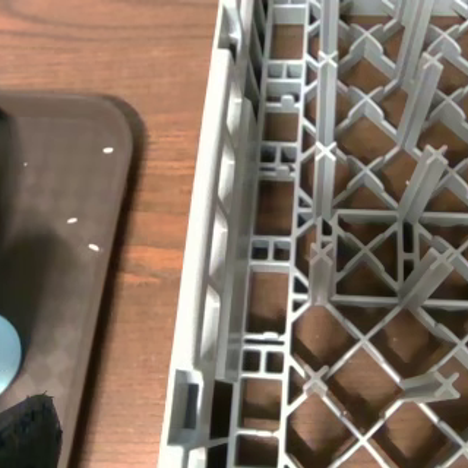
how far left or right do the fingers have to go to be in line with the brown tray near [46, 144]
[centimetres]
Best guess: 17.3 cm to the left.

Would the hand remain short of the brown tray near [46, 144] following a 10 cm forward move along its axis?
yes

